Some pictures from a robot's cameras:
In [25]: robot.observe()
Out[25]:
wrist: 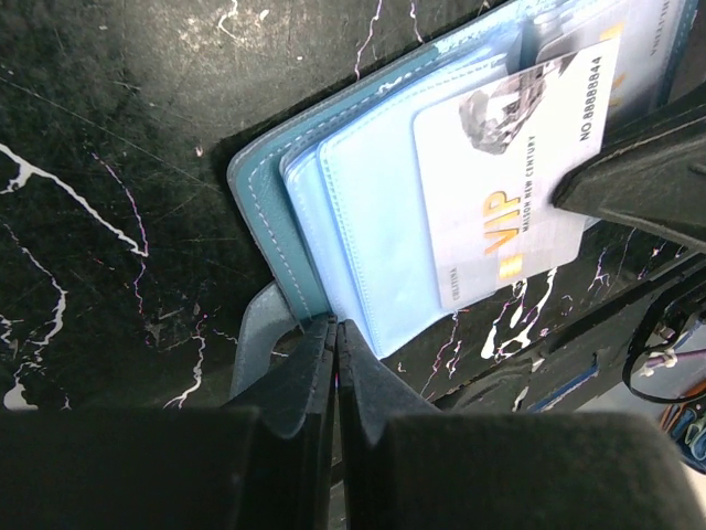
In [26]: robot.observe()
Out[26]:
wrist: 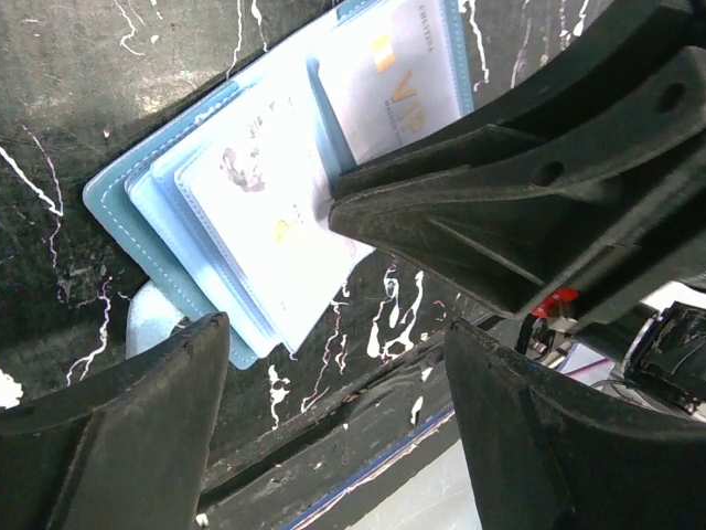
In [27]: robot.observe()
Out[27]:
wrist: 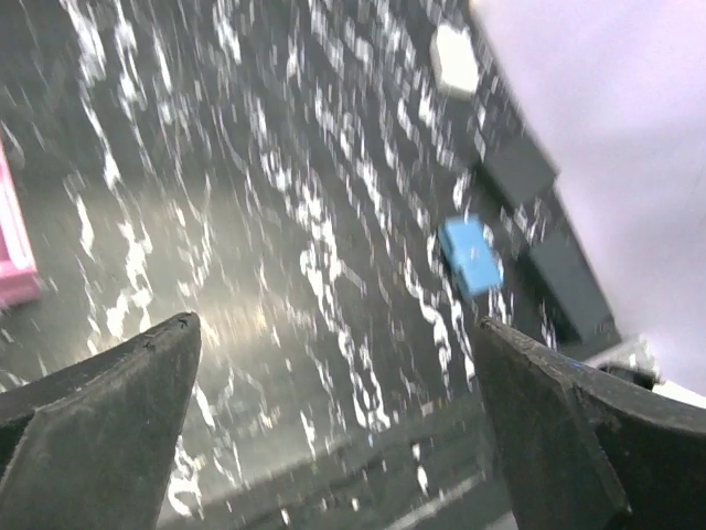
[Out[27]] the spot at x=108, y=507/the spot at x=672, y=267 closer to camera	the spot at x=108, y=507
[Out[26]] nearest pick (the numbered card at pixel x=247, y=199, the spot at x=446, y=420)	the numbered card at pixel x=247, y=199
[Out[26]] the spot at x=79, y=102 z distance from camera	12.5 cm
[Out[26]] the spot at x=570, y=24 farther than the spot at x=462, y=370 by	13.2 cm
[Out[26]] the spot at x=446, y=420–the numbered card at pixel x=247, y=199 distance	29.5 cm
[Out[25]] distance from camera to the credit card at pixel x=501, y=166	13.5 cm
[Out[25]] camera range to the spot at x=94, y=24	7.7 cm
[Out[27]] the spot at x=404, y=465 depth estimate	53.9 cm
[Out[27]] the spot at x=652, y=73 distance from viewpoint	73.0 cm
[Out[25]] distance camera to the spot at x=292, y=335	14.3 cm
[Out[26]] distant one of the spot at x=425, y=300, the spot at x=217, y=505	the spot at x=425, y=300
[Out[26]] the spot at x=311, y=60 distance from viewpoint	15.8 cm
